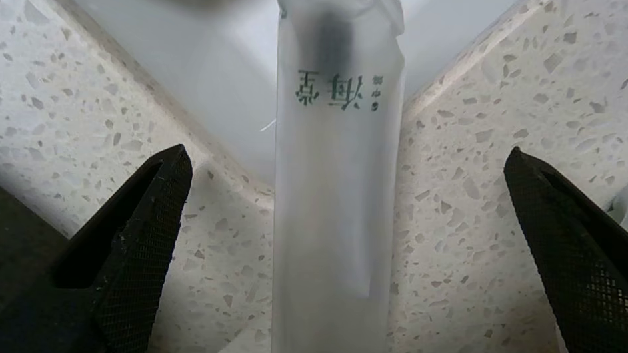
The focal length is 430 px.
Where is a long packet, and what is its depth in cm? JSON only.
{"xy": [337, 206], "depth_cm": 12.4}
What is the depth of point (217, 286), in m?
0.150
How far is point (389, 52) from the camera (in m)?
0.111
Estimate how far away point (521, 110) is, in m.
0.129
